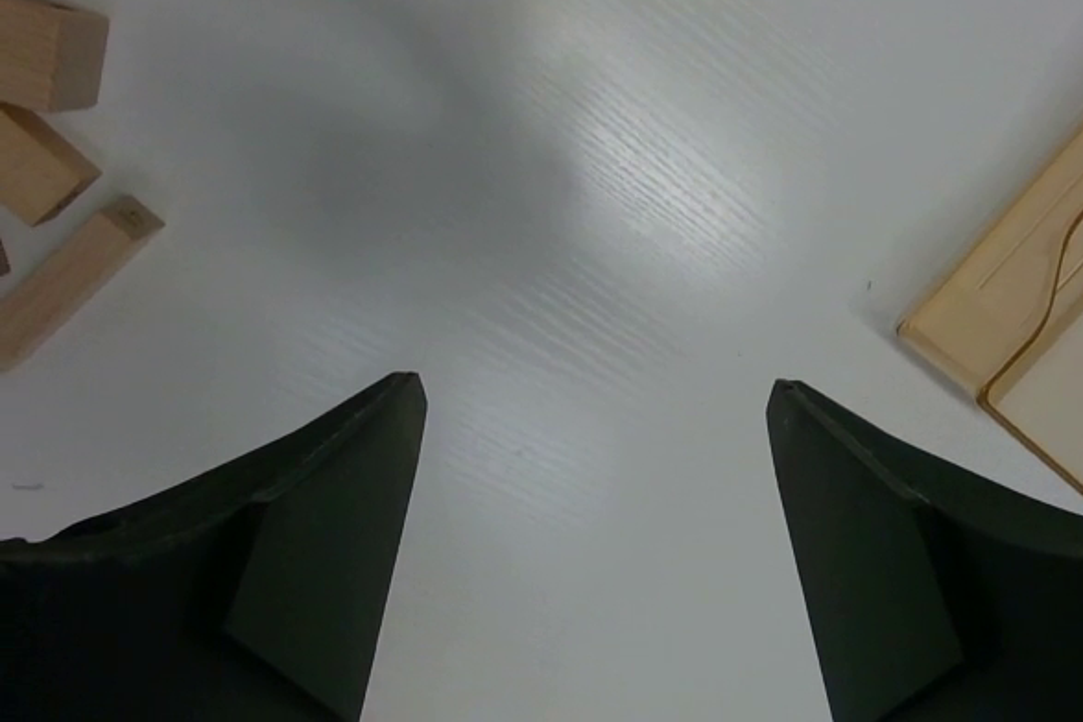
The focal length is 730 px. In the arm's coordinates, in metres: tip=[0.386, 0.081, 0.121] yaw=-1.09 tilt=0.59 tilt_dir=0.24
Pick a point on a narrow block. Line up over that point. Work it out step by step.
Narrow block: pixel (96, 252)
Spot straight below the gripper: (536, 245)
Error right in the picture: about -0.144 m
Error up in the picture: about 0.009 m
Picture right, in the arm's axes = (cos(yaw), sin(yaw)) = (cos(-1.09), sin(-1.09)) = (0.462, -0.887)
Picture up, in the arm's axes = (-sin(yaw), cos(yaw)) = (0.887, 0.462)
Move = error right * picture right + error up * picture up = -0.144 * (0.462, -0.887) + 0.009 * (0.887, 0.462) = (-0.059, 0.132) m
Target = tip + move = (0.386, 0.081) + (-0.059, 0.132) = (0.327, 0.213) m
Length of the move = sqrt((-0.059)^2 + 0.132^2) = 0.145 m
Lined up to begin with (within 0.02 m)? 0.145 >= 0.02, so no
